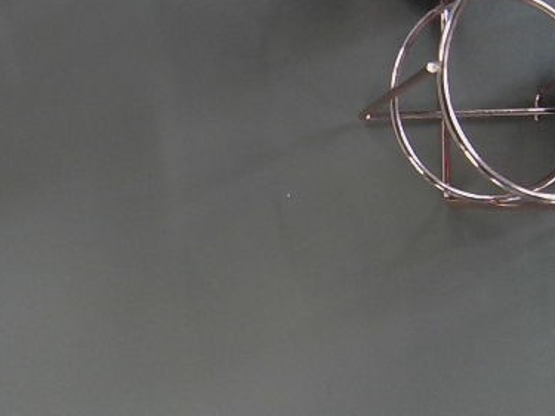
point 435,330 distance to camera	35.8 cm
straight-line distance point 244,359 to point 184,104	13.2 cm
lens-to-point 28,162 distance	33.6 cm
distance camera to point 184,104	34.5 cm
camera range to point 244,359	34.7 cm
point 400,356 distance from lens	35.6 cm
